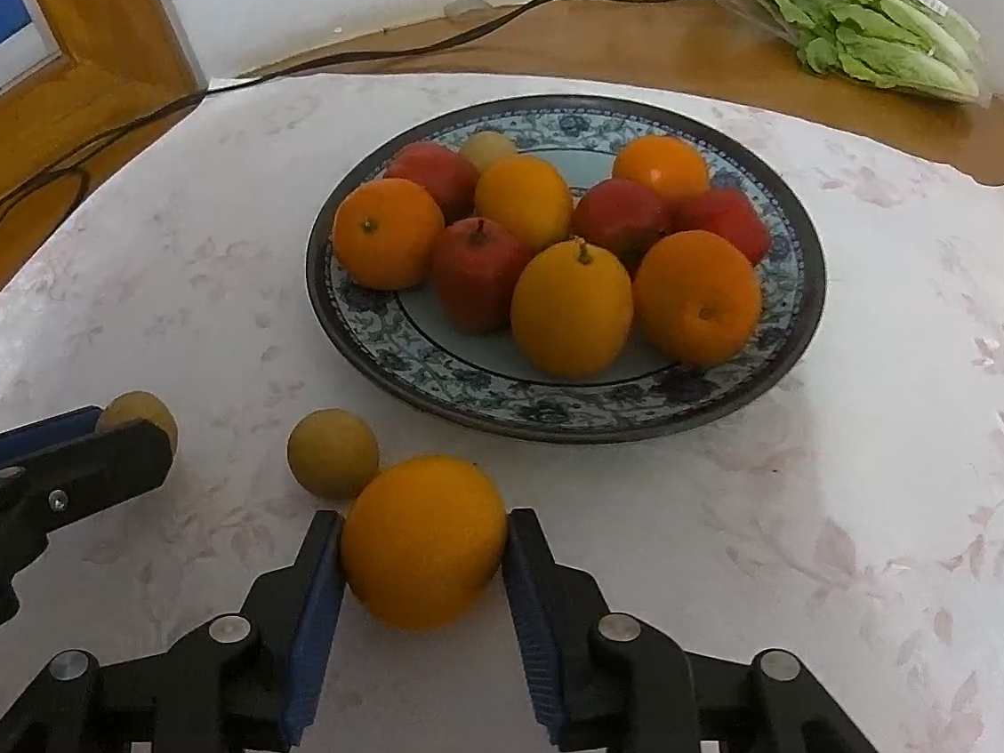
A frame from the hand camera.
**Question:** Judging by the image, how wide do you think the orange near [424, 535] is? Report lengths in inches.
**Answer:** 1.3 in

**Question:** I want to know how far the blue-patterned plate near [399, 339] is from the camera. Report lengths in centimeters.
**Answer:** 16.3 cm

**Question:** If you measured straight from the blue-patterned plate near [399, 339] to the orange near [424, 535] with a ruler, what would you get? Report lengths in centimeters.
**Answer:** 7.4 cm

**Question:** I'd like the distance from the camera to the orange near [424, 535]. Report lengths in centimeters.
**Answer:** 10.4 cm

